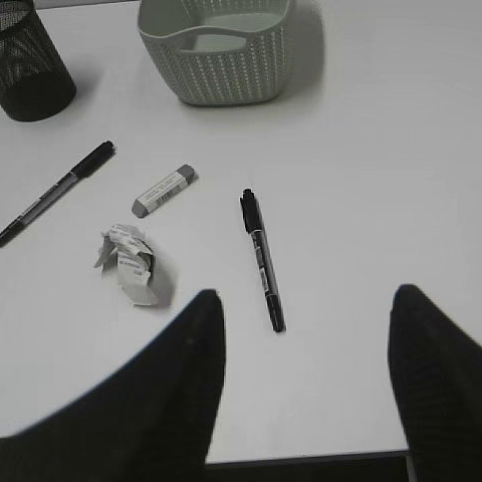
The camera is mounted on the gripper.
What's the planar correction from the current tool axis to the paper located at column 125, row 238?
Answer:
13.6 cm to the left; 9.3 cm down
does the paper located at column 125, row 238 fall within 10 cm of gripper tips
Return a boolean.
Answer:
false
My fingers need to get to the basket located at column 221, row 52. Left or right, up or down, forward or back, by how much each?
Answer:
7.4 cm to the left; 2.7 cm up; 38.6 cm forward
